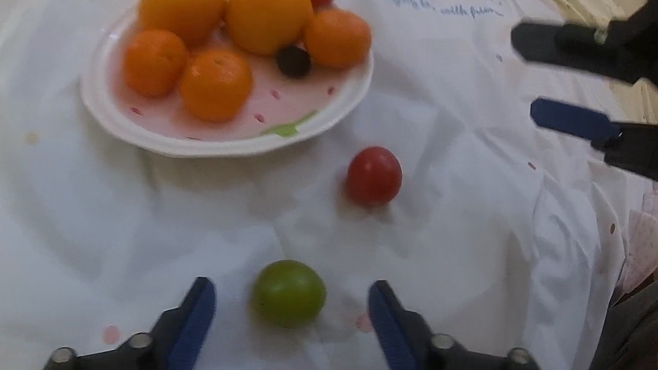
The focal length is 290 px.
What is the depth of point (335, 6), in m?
0.19
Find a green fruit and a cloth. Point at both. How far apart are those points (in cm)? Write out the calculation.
Green fruit: at (288, 293), depth ≈ 11.9 cm
Cloth: at (55, 214), depth ≈ 11.8 cm
Difference across the image ≈ 13.2 cm
Depth difference = 11.9 - 11.8 = 0.1 cm
Distance = sqrt(difference across the image^2 + depth difference^2) = sqrt(13.2^2 + 0.1^2) = 13.2 cm
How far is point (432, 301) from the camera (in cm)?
13.6
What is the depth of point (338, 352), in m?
0.13
